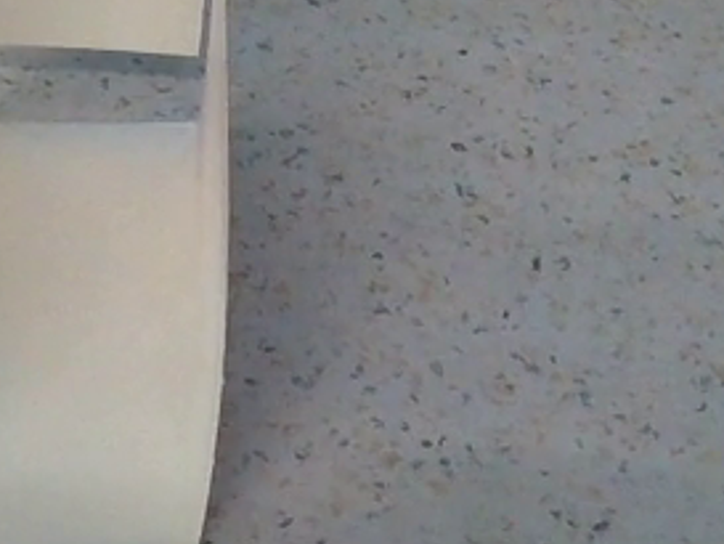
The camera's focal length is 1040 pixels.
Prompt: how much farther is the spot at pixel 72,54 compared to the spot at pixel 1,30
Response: 3.9 cm

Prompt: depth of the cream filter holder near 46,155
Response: 23.1 cm

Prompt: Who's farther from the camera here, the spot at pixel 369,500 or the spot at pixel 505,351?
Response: the spot at pixel 505,351

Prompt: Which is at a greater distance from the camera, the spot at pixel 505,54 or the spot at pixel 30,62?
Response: the spot at pixel 505,54

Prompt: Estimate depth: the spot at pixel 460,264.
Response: 23.7 cm

